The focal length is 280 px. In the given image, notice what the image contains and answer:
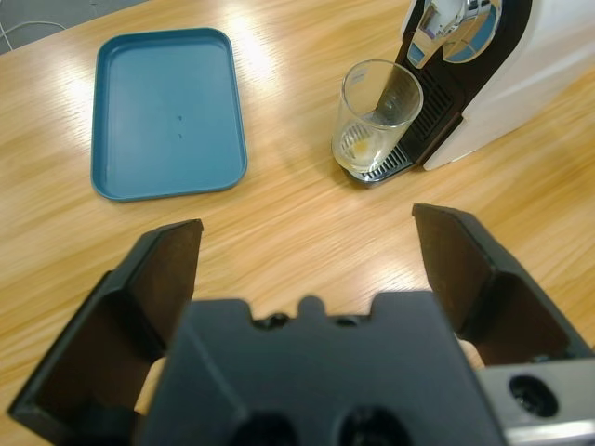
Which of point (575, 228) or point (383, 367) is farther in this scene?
point (575, 228)

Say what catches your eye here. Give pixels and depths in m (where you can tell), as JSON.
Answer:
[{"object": "clear tumbler", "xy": [378, 103]}, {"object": "blue tray", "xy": [166, 111], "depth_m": 0.336}]

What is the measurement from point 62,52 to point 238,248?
1.176 ft

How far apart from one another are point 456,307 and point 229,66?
1.297ft

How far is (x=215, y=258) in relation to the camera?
0.29 meters

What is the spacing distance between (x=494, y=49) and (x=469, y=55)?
0.01 meters

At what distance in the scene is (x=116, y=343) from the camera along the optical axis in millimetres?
73

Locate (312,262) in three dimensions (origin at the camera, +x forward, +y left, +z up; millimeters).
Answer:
(301, -10, -24)

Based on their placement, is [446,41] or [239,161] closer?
[446,41]

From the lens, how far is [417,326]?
5.1 centimetres

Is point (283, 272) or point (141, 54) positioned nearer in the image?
point (283, 272)

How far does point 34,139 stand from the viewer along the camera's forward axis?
31.5cm

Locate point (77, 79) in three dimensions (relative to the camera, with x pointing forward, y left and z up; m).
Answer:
(0.340, 0.285, 0.203)

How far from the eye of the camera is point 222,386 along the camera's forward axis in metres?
0.04

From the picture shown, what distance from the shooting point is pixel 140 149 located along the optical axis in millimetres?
321

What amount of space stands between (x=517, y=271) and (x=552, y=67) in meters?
0.26

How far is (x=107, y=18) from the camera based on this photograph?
0.37m

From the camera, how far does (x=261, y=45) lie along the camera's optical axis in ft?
1.23
